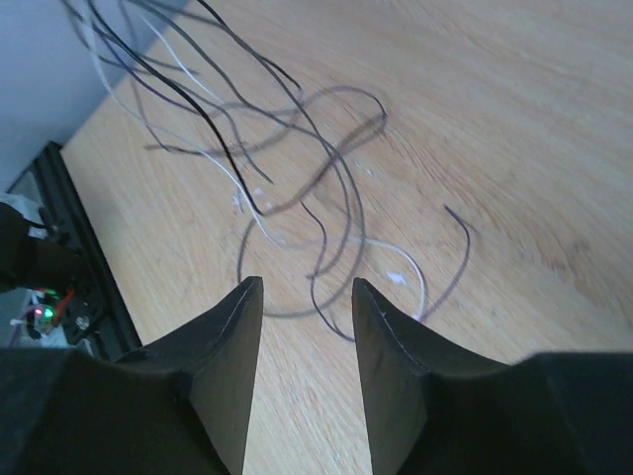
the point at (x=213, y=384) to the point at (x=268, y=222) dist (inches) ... 13.0
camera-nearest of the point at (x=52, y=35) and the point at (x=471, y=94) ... point at (x=471, y=94)
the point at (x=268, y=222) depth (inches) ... 15.7
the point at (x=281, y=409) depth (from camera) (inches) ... 12.8
